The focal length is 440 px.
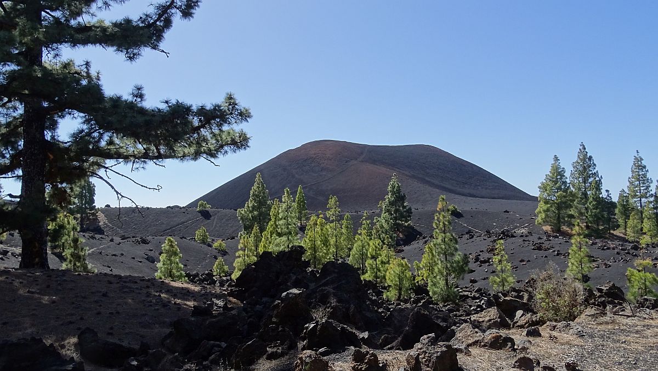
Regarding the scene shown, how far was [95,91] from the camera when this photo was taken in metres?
10.8

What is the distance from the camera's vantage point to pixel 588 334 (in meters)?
8.70

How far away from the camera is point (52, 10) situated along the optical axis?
42.2ft

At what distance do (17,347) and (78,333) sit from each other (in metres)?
2.55

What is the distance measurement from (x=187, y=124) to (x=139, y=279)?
5470mm

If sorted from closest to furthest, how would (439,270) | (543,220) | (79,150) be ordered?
(79,150)
(439,270)
(543,220)

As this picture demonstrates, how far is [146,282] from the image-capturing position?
13.2 m

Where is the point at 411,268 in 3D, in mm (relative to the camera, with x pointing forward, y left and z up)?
(45062, -8416, -8416)

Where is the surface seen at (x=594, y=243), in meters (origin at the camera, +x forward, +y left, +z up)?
(42.12, -25.27, -5.51)

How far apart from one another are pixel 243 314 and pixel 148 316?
247 centimetres

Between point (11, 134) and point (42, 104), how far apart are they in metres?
3.06

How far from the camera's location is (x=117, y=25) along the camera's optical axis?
12.6 m

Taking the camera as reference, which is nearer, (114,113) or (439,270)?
(114,113)

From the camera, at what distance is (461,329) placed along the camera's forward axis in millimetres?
8367

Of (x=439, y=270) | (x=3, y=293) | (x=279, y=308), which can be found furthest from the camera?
(x=439, y=270)

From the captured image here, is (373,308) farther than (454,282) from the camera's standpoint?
No

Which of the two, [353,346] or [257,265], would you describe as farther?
[257,265]

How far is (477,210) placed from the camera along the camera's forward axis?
238 feet

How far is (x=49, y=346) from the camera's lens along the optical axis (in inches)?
232

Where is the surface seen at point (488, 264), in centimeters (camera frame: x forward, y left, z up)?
(3825, -1384, -681)

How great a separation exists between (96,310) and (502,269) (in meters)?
24.5

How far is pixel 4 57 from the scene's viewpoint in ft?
32.7

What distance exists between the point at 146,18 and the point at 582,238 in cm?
2626
